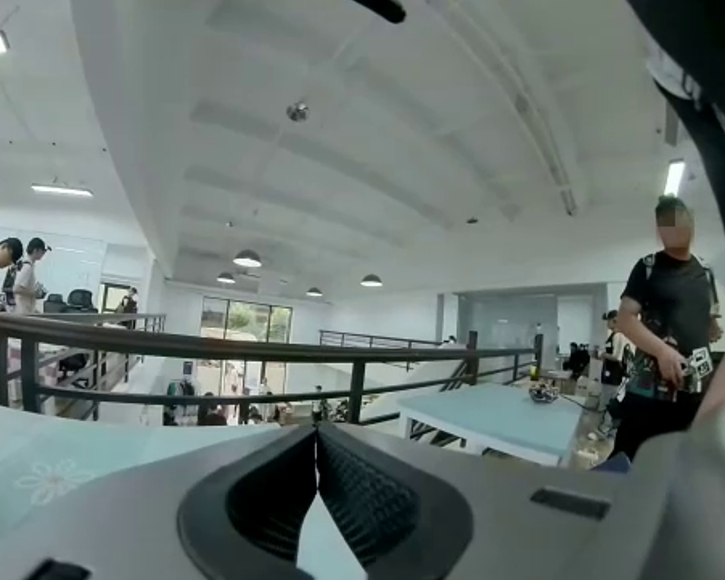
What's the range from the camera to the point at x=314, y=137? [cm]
298.9
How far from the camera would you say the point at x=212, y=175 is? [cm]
342.9
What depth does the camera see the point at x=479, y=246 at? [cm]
513.8
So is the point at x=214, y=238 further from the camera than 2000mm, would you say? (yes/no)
Yes
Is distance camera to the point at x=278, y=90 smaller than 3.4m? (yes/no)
Yes
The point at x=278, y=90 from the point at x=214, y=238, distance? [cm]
439.4
